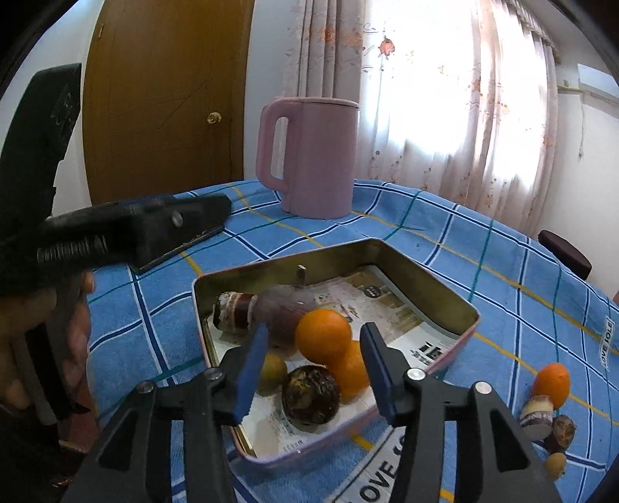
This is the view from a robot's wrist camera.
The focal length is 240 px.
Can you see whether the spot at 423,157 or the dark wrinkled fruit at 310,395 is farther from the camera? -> The spot at 423,157 sits farther back.
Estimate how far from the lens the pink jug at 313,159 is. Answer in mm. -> About 363 mm.
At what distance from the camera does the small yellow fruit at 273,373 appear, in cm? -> Maybe 14.2 cm.
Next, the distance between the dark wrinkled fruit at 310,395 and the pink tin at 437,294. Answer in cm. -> Around 15.0 cm.
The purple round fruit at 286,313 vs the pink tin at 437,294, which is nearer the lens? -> The purple round fruit.
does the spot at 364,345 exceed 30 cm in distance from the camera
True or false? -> false
